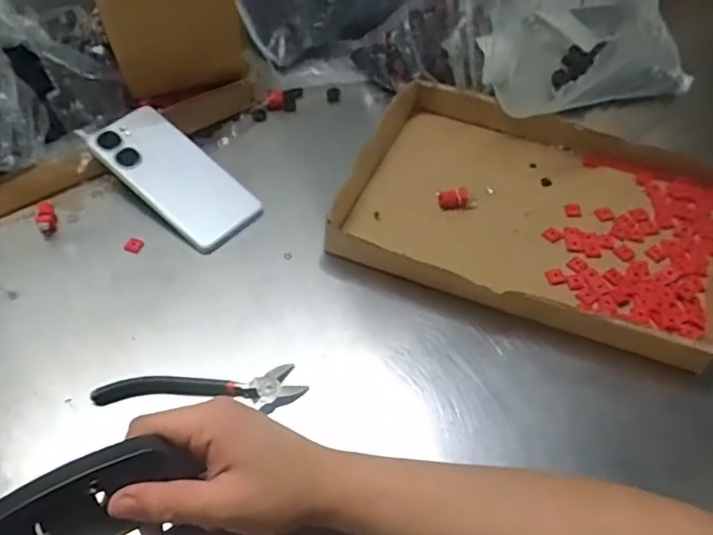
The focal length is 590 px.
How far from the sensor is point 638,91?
68.6 cm

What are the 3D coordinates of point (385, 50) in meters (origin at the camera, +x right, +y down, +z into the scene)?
(0.028, -0.225, 0.662)

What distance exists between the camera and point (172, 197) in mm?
530

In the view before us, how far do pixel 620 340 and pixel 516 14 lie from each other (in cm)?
31.6

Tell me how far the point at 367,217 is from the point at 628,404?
0.850 feet

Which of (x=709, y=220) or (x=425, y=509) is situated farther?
(x=709, y=220)

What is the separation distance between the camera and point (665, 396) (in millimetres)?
436

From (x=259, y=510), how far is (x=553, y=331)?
0.881 feet

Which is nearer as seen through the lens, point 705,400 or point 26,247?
point 705,400

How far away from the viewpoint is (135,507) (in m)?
0.278

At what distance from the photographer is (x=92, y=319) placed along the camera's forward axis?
18.33 inches

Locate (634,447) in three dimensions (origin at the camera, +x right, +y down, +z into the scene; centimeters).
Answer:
(19.2, 12.6, 41.3)

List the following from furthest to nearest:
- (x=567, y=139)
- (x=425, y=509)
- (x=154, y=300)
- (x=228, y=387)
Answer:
(x=567, y=139)
(x=154, y=300)
(x=228, y=387)
(x=425, y=509)

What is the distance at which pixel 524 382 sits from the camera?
1.446ft

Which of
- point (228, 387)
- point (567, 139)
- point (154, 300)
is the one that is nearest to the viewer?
point (228, 387)

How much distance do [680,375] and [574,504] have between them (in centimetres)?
18.7

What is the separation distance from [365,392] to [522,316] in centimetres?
13.5

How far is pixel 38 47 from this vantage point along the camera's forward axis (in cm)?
53.9

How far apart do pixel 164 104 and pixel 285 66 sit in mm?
143

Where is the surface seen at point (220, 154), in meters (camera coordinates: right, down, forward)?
(-0.139, -0.112, 0.606)

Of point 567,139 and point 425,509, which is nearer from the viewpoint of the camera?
point 425,509

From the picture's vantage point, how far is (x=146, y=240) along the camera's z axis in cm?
51.9

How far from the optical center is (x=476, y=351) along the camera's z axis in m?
0.455
